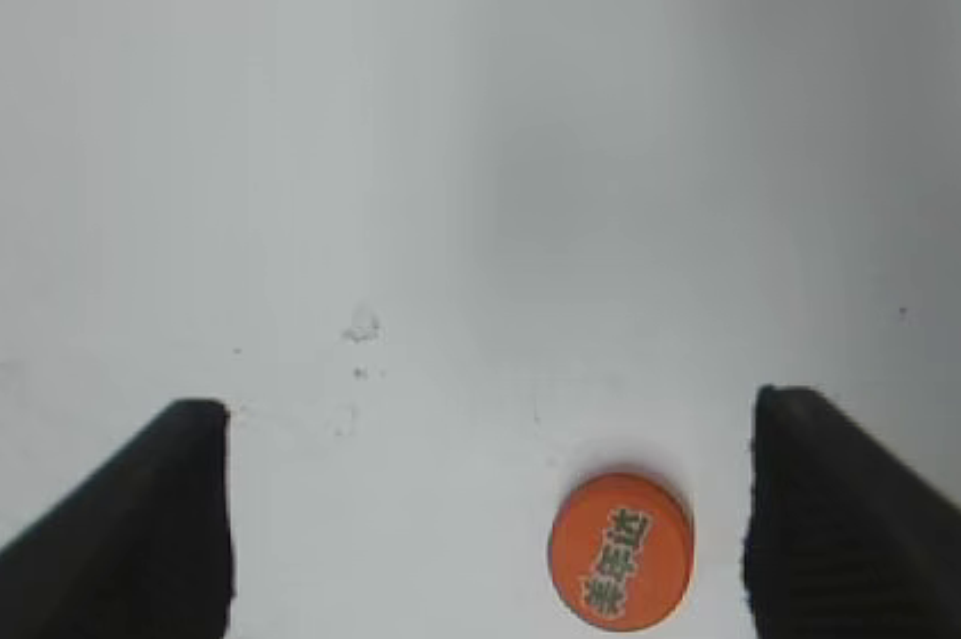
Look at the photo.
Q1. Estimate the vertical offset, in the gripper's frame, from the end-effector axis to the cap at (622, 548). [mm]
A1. 72 millimeters down

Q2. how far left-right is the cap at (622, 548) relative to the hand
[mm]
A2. 27 millimeters right

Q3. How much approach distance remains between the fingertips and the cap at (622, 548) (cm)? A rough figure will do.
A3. 8 centimeters

